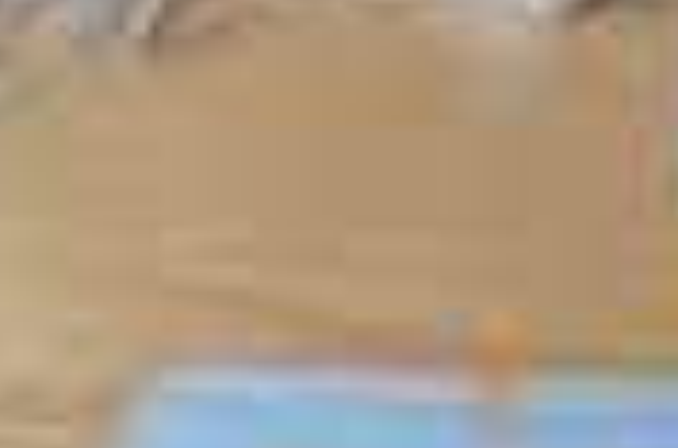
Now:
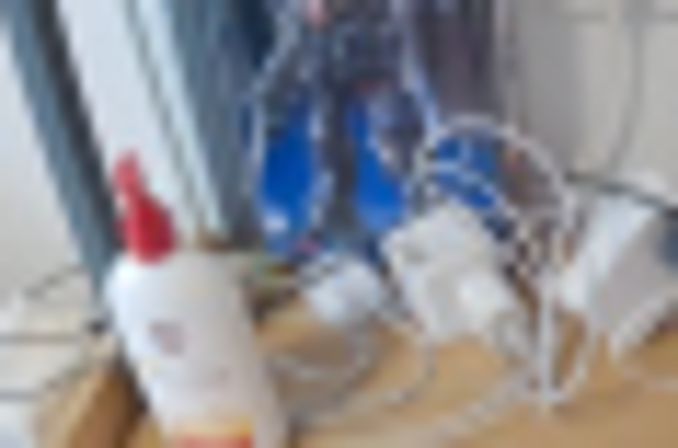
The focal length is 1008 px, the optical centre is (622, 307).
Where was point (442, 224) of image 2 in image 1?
out of view
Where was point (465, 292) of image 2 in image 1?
out of view
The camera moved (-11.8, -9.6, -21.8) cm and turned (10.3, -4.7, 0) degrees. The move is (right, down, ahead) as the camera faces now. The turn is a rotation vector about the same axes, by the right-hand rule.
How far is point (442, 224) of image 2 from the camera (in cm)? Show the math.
In image 1: out of view, so can't triangulate
Depth by eye ≈ 65.5 cm
